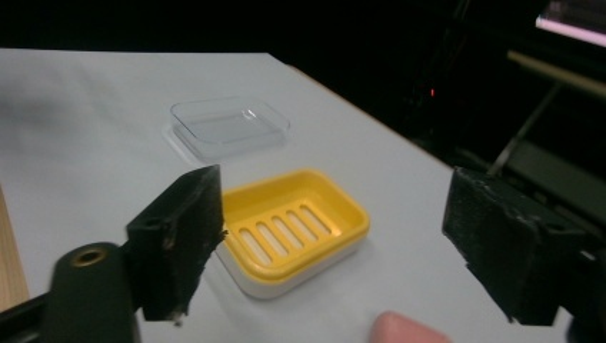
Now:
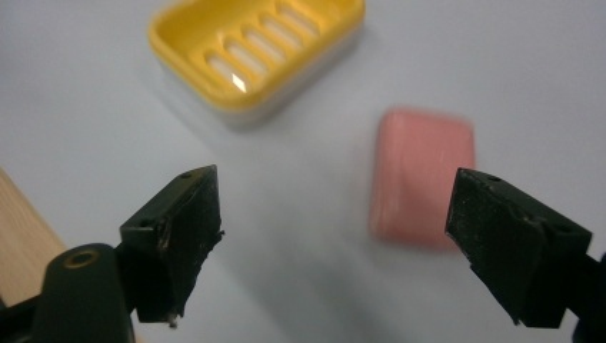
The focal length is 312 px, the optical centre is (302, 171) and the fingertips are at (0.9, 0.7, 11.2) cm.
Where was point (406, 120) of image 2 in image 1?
[399, 323]
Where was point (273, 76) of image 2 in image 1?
[294, 258]
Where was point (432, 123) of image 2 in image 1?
[421, 331]
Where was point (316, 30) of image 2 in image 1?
[330, 232]
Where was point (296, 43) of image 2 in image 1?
[313, 238]
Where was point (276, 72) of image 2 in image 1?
[296, 255]
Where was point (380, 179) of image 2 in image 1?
out of view
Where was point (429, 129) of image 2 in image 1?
[419, 336]
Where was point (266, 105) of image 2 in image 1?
[282, 283]
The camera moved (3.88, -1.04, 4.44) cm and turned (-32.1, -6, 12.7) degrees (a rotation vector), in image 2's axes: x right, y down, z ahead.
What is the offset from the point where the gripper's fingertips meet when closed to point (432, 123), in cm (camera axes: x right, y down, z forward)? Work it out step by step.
Same point in image 1: (421, 331)
Lens distortion: small
Without the rotation = (421, 331) rotated by (32.1, 6, -12.7) degrees = (460, 116)
Disparity in x = 460 − 432 = 28 px
Pixels from centre = 460 − 302 = 158 px
Depth = (focal length × move right − pixels from centre × move ahead) / disparity = (312 × 3.88 − 158 × 4.44) / 28 = (1210.56 − 701.52) / 28 = 509.04 / 28 = 18.2 cm
Right of the camera = (x − centre x) × depth / focal length = (432 − 302) × 18.2 / 312 = 7.6 cm
Down from the camera = (y − centre y) × depth / focal length = (123 − 171) × 18.2 / 312 = -2.8 cm
From the fingertips = (right, down, depth) − fingertips = (7.6, -2.8, 18.2) − (0.9, 0.7, 11.2) = (6.7, -3.5, 7.0) cm
Between the fingers? no
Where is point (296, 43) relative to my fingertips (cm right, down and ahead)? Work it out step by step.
Same point in image 1: (313, 238)
Lens distortion: small
Without the rotation = (313, 238) rotated by (32.1, 6, -12.7) degrees = (343, 50)
Disparity in x = 343 − 296 = 47 px
Pixels from centre = 343 − 302 = 41 px
Depth = (focal length × move right − pixels from centre × move ahead) / disparity = (312 × 3.88 − 41 × 4.44) / 47 = (1210.56 − 182.04) / 47 = 1028.52 / 47 = 21.9 cm
Right of the camera = (x − centre x) × depth / focal length = (296 − 302) × 21.9 / 312 = -0.4 cm
Down from the camera = (y − centre y) × depth / focal length = (43 − 171) × 21.9 / 312 = -9.0 cm
From the fingertips = (right, down, depth) − fingertips = (-0.4, -9.0, 21.9) − (0.9, 0.7, 11.2) = (-1.3, -9.7, 10.7) cm
Between the fingers? no
